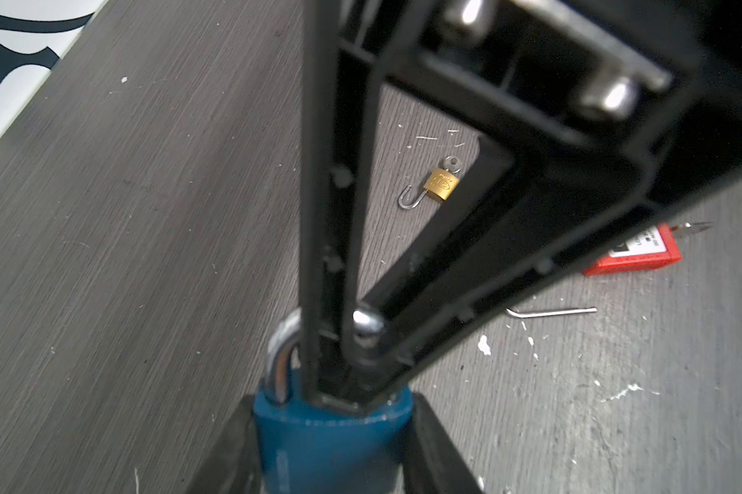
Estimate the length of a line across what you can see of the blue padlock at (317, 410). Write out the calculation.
Physical size ≈ 3.6 cm
Opposite edges: (256, 397), (404, 429)
Size in pixels = √((404 - 256)² + (429 - 397)²) = 151 px
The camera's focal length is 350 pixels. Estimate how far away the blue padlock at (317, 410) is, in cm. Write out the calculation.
Depth = focal length × physical size / size in pixels = 350 × 3.6 / 151 = 8.3 cm
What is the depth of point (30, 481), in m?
0.239
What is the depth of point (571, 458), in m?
0.195
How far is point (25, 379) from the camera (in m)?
0.269
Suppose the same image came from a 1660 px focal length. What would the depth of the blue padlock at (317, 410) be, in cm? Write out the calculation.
Depth = focal length × physical size / size in pixels = 1660 × 3.6 / 151 = 39.6 cm
